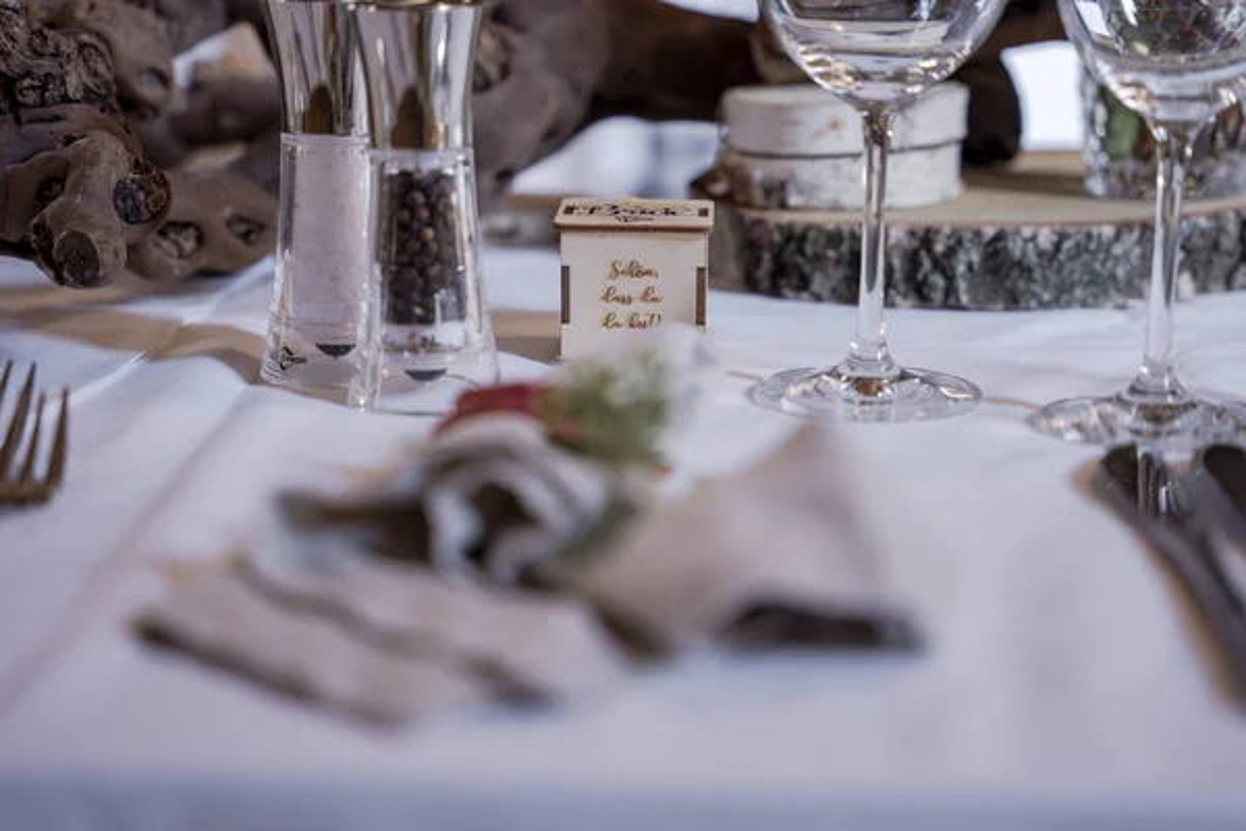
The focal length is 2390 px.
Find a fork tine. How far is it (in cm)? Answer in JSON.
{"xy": [59, 445], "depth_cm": 70.8}
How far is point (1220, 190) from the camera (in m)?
0.99
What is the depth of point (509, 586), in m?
0.59
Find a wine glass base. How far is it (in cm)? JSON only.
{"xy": [867, 395], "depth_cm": 79.7}
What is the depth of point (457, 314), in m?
0.77
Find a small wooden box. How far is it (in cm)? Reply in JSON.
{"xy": [632, 266], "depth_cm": 83.5}
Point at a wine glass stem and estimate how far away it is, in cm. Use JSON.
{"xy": [1166, 262], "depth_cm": 75.8}
